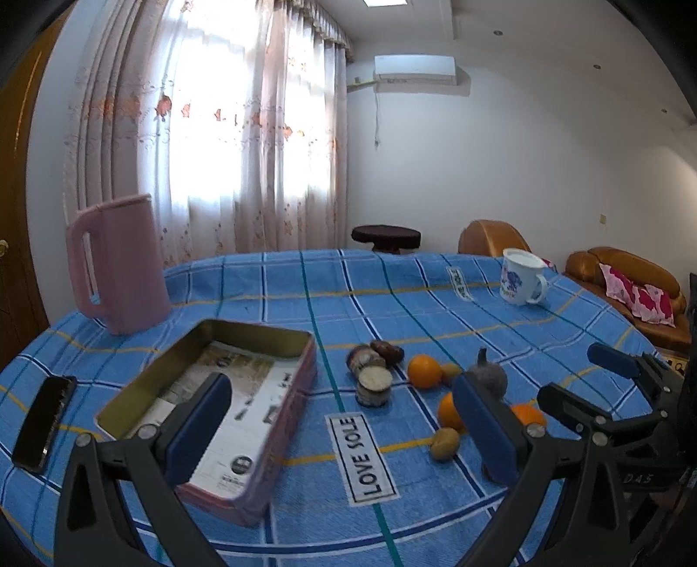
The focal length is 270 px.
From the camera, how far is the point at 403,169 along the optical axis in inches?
92.95

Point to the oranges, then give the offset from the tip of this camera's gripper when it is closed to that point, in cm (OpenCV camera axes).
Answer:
(424,370), offset (8.6, 4.0, 12.8)

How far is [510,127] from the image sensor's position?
1.792 m

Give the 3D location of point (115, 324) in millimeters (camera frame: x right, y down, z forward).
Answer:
(-363, 42, 313)

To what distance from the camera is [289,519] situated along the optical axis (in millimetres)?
135

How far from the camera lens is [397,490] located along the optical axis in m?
0.157

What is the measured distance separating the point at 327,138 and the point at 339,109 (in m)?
0.404

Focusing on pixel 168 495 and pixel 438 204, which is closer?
pixel 168 495

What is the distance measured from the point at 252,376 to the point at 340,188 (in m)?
2.379

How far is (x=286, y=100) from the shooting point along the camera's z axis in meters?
1.417

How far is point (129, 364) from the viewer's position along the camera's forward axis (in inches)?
10.22

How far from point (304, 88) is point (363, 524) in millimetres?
2268

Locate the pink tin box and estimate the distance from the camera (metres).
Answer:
[287, 418], 0.193 metres

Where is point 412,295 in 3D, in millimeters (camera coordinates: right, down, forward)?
(134, -6, 490)

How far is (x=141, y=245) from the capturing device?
0.326 m

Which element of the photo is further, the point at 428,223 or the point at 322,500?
the point at 428,223

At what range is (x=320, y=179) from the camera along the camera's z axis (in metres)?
2.106

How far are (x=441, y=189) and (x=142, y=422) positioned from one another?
105.64 inches

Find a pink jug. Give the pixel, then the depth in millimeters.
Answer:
(117, 261), 295 millimeters

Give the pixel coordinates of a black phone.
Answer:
(43, 421)
